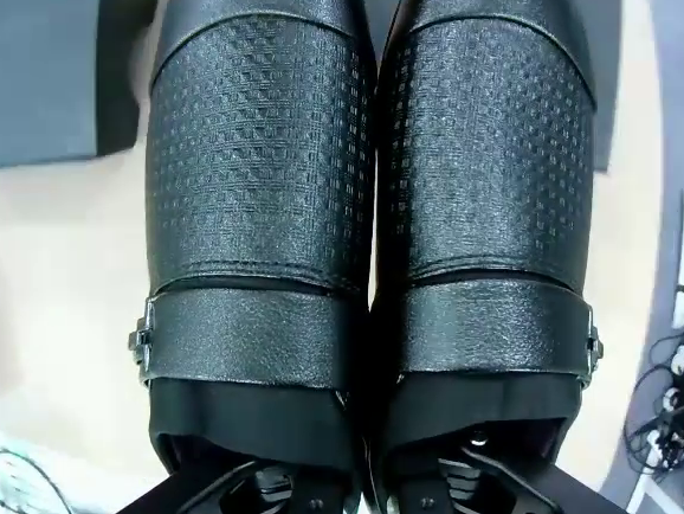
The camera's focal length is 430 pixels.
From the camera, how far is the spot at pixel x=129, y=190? approx. 344 millimetres
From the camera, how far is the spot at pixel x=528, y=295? approx. 90 millimetres
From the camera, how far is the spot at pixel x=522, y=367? approx. 86 millimetres
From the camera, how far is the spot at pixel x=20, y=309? approx. 360 millimetres
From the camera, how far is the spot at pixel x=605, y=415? approx. 343 millimetres
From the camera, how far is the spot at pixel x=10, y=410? approx. 373 millimetres
